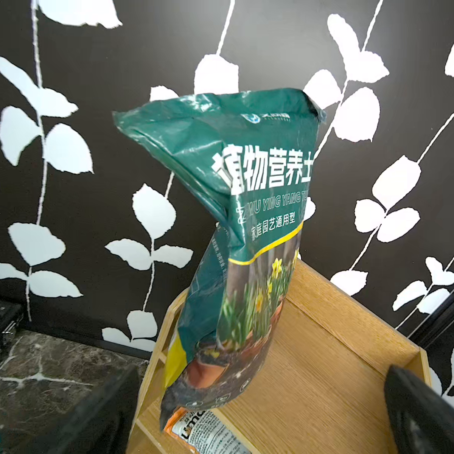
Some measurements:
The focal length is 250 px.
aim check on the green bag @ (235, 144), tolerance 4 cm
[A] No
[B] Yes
A
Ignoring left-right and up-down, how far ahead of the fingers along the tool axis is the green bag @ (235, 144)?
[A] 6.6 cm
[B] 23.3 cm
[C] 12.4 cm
C
